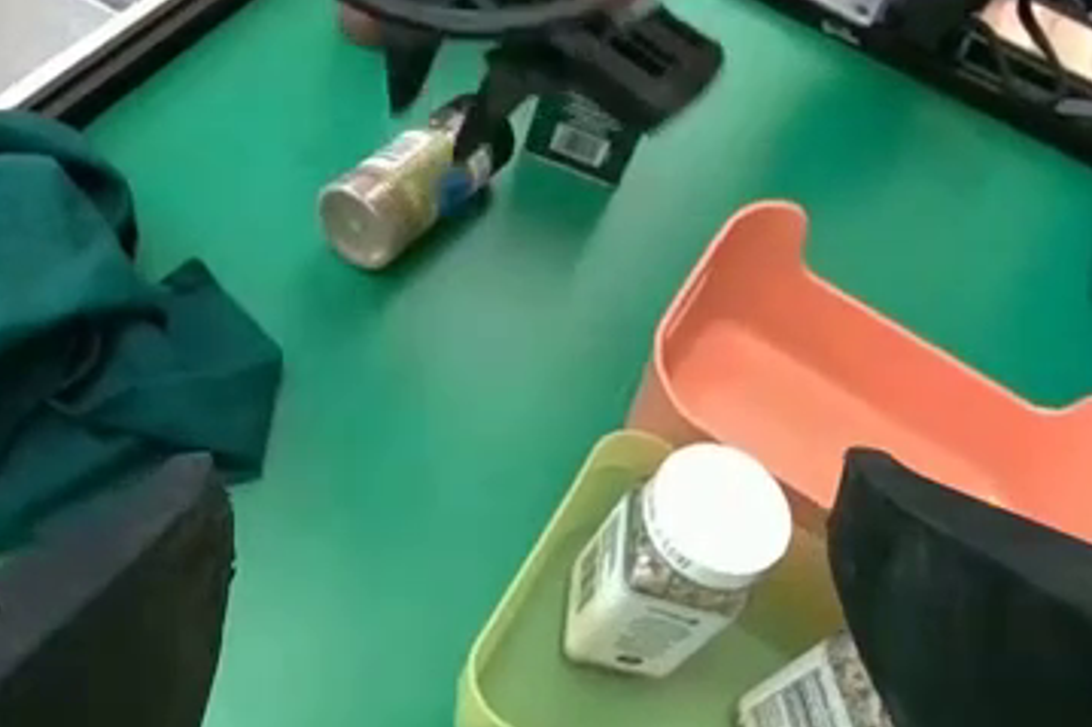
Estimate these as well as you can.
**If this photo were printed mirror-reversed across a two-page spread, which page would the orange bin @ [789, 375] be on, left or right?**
left

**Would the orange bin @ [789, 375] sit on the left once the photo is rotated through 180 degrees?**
yes

